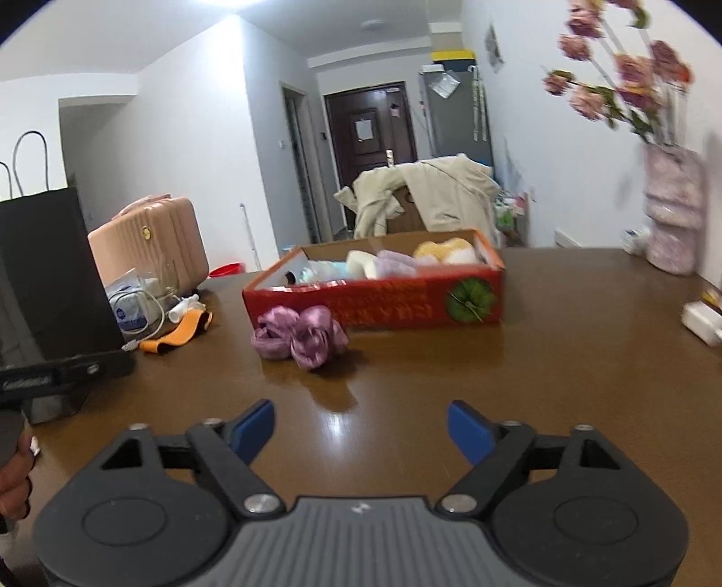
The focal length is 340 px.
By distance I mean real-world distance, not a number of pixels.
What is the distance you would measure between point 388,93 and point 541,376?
4745mm

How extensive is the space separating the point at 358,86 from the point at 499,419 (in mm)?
4884

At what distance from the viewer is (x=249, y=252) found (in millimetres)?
2909

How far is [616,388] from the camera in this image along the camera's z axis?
0.24m

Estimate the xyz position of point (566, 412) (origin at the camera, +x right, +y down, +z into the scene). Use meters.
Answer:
(0.167, 0.071, 0.233)

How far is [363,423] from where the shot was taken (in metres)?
0.27

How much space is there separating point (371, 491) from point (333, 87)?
16.469 ft

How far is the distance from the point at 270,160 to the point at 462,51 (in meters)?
2.07

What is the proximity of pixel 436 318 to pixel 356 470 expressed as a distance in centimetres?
21.1

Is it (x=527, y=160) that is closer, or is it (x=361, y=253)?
(x=361, y=253)

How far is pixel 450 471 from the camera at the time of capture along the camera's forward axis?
0.693 ft

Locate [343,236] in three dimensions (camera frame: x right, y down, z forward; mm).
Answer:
(-276, -1229, 4486)

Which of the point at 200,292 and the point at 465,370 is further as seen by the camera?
the point at 200,292

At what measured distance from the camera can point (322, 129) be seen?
12.980 ft

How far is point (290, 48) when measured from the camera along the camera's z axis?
9.611ft

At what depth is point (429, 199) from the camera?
1.08m

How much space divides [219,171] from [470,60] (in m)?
2.47

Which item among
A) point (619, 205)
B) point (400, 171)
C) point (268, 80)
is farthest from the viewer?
point (268, 80)

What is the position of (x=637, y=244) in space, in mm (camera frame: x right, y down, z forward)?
(564, -168, 505)

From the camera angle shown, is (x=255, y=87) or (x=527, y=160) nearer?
(x=527, y=160)

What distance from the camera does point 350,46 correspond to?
10.535 feet

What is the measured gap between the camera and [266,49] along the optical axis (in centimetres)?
240.9

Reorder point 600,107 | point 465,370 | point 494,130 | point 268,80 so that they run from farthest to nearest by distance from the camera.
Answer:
point 268,80, point 494,130, point 600,107, point 465,370
